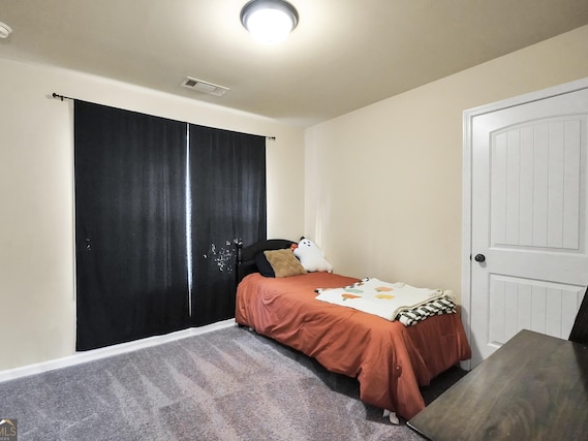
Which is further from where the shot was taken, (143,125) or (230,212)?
(230,212)

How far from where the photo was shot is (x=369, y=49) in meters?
2.18

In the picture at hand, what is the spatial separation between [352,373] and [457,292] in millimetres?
1221

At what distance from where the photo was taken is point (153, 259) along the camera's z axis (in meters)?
2.84

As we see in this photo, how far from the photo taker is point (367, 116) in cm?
332

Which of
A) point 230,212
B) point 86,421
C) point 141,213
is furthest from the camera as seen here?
point 230,212

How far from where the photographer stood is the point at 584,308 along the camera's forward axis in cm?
88

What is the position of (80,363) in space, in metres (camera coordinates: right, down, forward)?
(-1.88, 1.25, 2.48)

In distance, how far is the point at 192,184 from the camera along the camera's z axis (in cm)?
310

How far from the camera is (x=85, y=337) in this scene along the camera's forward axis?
8.16 ft

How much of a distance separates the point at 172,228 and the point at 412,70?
8.78 ft

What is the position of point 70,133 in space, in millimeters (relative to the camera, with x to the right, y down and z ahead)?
(-1942, -753, 2451)

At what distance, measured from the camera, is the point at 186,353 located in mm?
2687

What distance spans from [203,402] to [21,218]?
2043mm

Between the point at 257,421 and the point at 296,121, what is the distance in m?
3.29

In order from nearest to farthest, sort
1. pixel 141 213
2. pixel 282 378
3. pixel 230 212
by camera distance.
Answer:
pixel 282 378, pixel 141 213, pixel 230 212

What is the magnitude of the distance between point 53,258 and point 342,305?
2.45m

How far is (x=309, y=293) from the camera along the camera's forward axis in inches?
104

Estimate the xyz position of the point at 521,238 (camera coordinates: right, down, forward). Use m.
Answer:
(1.68, 0.13, 2.24)

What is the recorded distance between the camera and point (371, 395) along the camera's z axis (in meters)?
1.83

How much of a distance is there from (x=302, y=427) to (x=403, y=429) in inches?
23.8

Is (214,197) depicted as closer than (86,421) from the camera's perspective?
No

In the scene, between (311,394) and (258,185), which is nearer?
(311,394)
